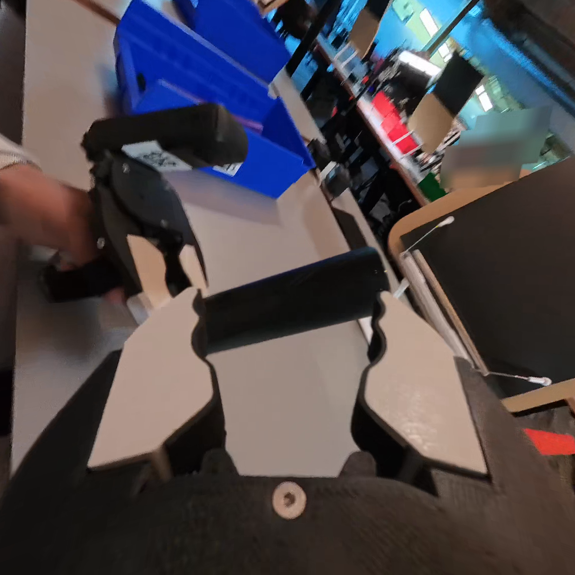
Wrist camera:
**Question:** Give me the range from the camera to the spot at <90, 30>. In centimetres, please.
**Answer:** 49.5 centimetres from the camera.

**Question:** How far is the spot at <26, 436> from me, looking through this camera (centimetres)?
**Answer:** Looks like 19.2 centimetres.

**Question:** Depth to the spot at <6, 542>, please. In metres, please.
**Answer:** Somewhere near 0.045 metres.

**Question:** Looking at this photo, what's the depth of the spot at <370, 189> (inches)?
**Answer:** Roughly 96.7 inches from the viewpoint.

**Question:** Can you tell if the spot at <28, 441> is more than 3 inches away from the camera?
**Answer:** yes

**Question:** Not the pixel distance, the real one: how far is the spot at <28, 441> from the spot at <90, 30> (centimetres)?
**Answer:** roughly 62.5 centimetres

